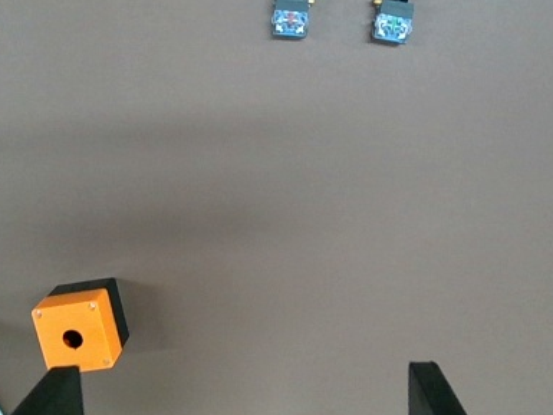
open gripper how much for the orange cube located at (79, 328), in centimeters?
roughly 9.2 centimeters

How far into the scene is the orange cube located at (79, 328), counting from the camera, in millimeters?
Depth: 574 millimeters.

